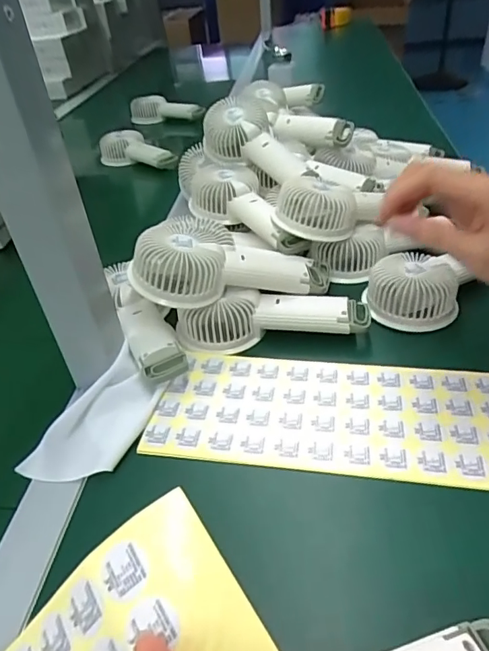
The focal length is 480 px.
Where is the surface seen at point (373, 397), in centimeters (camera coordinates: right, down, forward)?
(10.5, 5.9, 39.1)

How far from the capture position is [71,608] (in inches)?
8.56

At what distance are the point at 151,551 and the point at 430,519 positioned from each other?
0.198 m

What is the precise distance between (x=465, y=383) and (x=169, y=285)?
262 millimetres

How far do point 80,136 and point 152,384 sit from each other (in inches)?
44.08

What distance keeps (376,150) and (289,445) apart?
1.608 ft

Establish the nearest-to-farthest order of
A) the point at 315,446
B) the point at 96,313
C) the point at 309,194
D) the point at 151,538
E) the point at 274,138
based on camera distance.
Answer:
the point at 151,538
the point at 315,446
the point at 96,313
the point at 309,194
the point at 274,138

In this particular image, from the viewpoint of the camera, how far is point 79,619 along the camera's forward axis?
21.3 cm

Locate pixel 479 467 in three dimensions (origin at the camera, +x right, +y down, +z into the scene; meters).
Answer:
(0.163, 0.098, 0.334)

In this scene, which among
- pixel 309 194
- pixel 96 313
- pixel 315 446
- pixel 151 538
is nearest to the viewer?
pixel 151 538

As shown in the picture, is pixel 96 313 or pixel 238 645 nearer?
pixel 238 645

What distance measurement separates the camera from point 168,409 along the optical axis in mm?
400

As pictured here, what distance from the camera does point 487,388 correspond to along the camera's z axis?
1.265 feet

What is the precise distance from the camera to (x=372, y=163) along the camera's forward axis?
2.089ft

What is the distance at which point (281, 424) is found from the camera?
37.8cm

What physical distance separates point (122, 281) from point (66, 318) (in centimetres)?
11.8

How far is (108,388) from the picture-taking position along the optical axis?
1.345 ft

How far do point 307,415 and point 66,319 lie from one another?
0.207m

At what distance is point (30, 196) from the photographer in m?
0.315

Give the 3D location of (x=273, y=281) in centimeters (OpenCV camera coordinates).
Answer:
(2.7, -4.2, 45.6)

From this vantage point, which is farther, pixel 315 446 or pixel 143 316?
pixel 143 316

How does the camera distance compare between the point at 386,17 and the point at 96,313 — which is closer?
the point at 96,313

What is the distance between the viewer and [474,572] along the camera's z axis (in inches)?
11.76
